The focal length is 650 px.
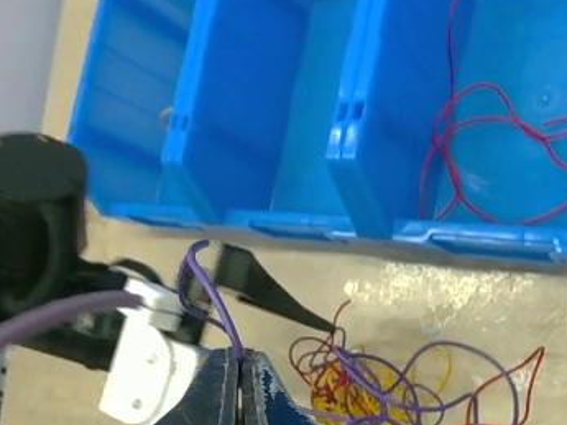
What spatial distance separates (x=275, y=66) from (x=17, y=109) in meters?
0.480

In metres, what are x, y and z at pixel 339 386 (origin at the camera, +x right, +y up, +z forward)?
(0.042, -0.130, 0.475)

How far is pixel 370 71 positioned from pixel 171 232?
0.307m

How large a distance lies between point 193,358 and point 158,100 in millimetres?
436

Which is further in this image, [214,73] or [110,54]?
[110,54]

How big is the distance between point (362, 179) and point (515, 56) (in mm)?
155

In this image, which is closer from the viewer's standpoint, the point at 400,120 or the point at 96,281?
the point at 96,281

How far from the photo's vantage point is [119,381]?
0.899ft

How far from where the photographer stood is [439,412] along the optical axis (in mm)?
430

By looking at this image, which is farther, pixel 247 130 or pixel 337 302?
pixel 247 130

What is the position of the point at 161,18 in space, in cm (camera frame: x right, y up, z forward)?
(-12.1, 18.9, 65.6)

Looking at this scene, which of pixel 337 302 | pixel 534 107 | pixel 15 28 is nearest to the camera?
pixel 534 107

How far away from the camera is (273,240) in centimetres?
55.6

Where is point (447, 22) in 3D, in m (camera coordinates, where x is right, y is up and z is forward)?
(0.112, 0.129, 0.467)

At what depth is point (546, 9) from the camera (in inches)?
18.15

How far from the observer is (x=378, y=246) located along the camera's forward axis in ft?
1.622

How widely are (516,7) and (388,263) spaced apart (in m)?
0.198

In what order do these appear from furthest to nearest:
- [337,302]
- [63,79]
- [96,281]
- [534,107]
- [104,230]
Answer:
[63,79] > [104,230] > [337,302] > [534,107] > [96,281]

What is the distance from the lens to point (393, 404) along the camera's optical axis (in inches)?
17.57

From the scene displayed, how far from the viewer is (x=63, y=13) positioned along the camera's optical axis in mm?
877

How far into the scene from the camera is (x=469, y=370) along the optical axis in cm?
42.7

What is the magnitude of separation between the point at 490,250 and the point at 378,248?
0.344 feet

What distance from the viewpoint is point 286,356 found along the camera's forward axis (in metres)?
0.517
